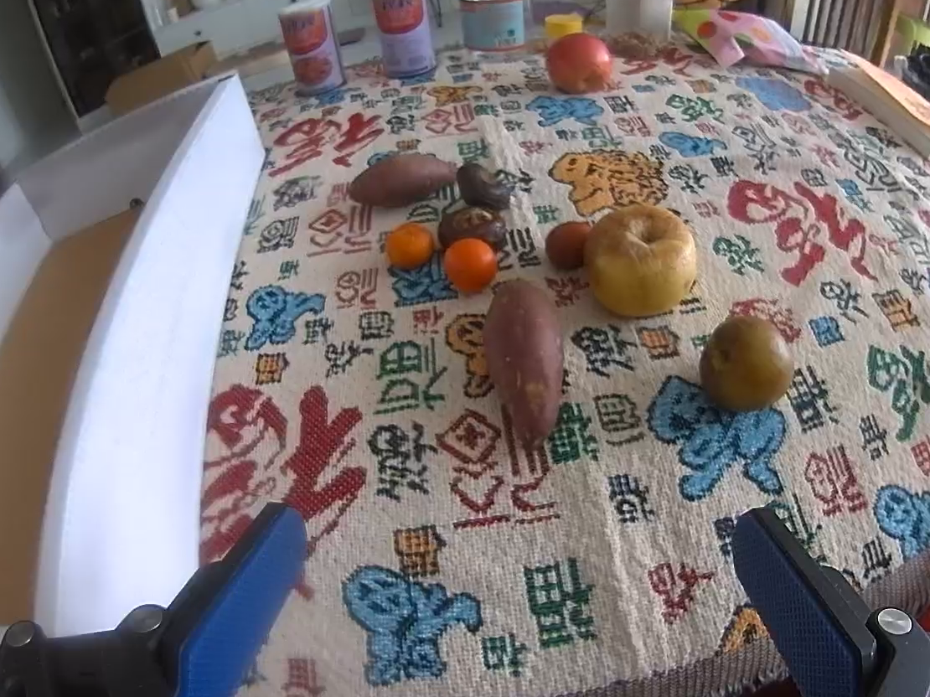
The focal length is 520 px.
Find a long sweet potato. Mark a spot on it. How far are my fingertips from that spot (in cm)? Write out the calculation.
Where the fingertips would meet: at (515, 496), depth: about 13.1 cm
Long sweet potato: at (524, 362), depth: about 24.5 cm
Forward = object depth - fingertip depth = 24.5 - 13.1 = 11.4 cm
Right of the fingertips: about 0.4 cm
Down from the fingertips: about -3.4 cm
Straight-line distance = sqrt(forward^2 + right^2 + down^2) = sqrt(11.4^2 + 0.4^2 + (-3.4)^2) = 11.9 cm
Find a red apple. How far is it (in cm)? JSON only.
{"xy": [578, 63], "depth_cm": 44.9}
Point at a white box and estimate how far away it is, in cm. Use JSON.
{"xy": [138, 327], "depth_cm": 20.7}
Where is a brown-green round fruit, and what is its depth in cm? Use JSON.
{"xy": [746, 362], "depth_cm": 22.8}
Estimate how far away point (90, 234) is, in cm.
40.6
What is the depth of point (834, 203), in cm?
36.4
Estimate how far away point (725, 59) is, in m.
0.520
